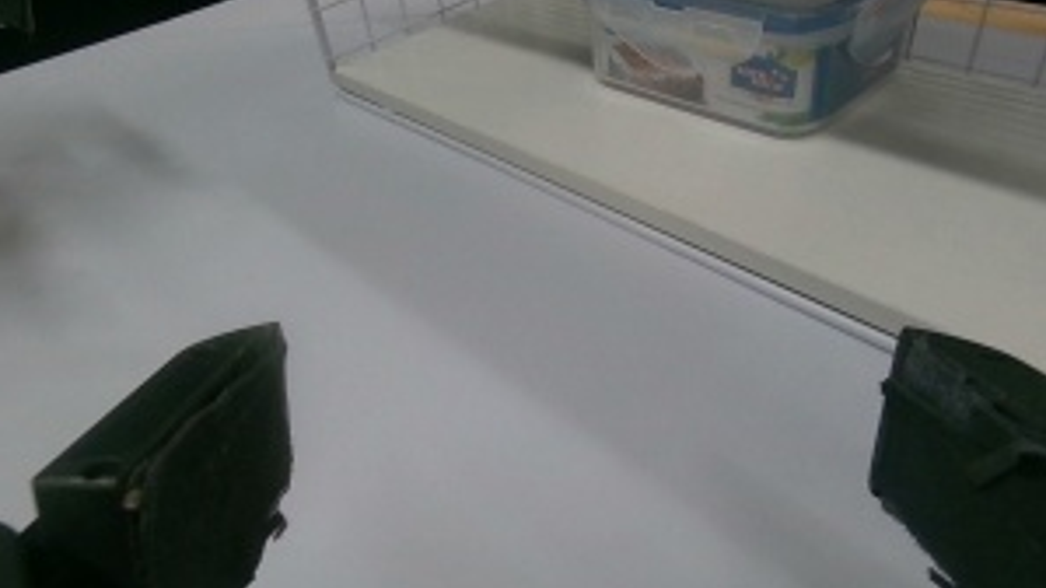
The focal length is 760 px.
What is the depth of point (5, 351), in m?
0.28
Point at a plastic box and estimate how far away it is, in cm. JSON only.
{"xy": [757, 12], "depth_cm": 26.3}
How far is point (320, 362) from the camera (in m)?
0.25
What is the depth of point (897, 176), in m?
0.26
